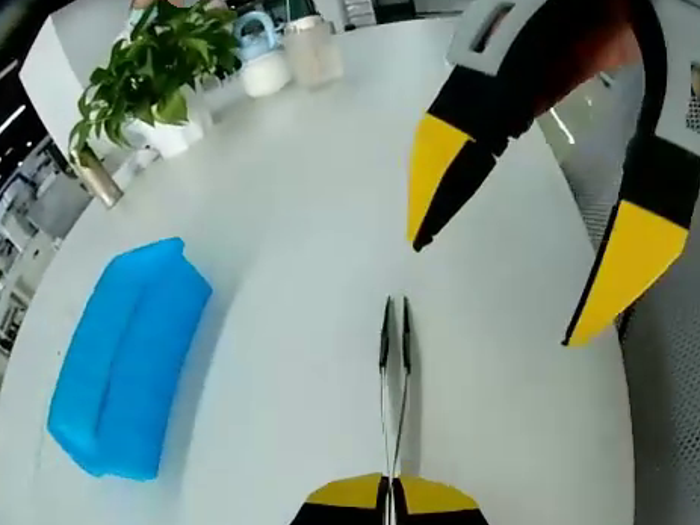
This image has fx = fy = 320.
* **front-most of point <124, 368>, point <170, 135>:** point <124, 368>
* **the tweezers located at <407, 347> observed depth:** 0.155 m
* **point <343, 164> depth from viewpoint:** 0.297 m
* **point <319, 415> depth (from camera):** 0.148 m
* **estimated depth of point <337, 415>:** 0.146 m
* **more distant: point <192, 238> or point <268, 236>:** point <192, 238>
